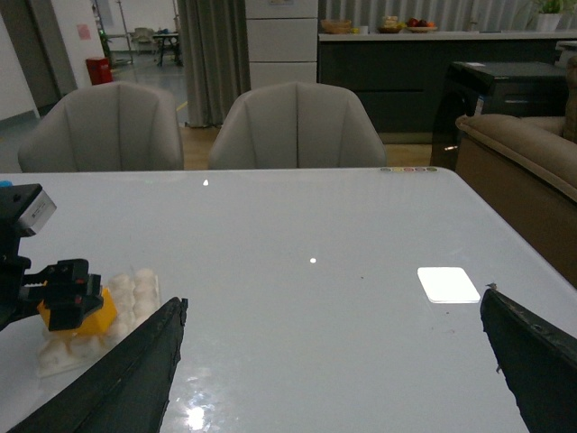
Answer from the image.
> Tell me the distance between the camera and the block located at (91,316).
36.5 cm.
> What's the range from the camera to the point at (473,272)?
52.8 cm.
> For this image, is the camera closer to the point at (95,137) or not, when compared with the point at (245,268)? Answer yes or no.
No.
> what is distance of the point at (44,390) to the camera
35.9 cm.
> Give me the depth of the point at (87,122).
100.0 cm.
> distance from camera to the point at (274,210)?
70.6 cm.
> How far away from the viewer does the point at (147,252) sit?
58.3 cm.
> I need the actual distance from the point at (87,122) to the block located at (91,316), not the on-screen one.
82.1 cm.
